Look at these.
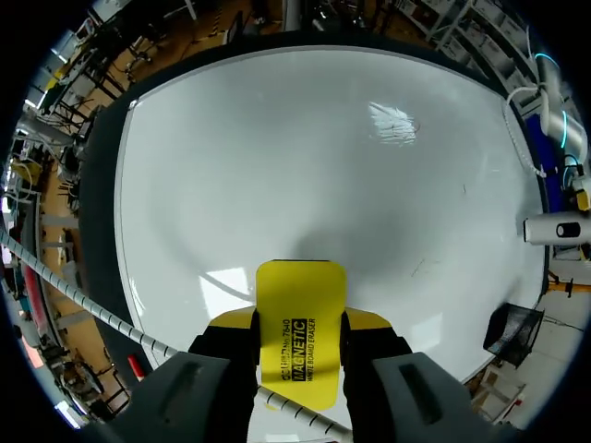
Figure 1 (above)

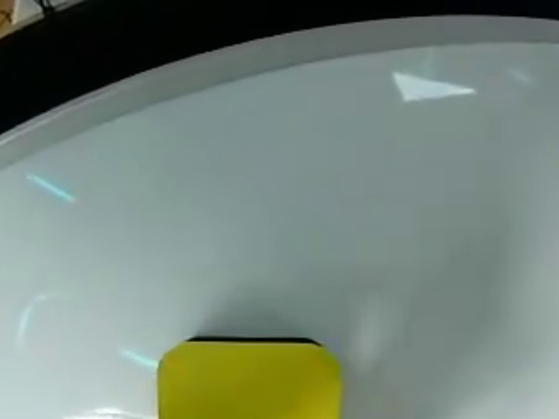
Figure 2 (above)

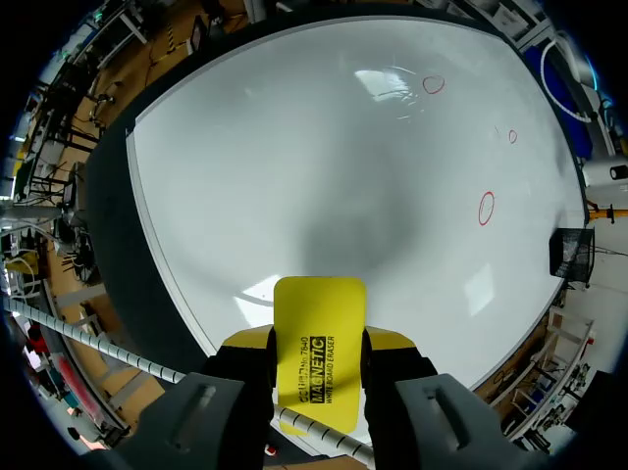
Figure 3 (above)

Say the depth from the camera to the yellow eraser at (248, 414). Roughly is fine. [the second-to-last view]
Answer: 8 centimeters
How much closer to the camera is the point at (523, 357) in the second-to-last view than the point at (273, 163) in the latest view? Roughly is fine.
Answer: 5 centimeters
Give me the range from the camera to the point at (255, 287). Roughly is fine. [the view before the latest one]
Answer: 12 centimeters
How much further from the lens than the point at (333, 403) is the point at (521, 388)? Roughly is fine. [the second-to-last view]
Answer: 3 centimeters
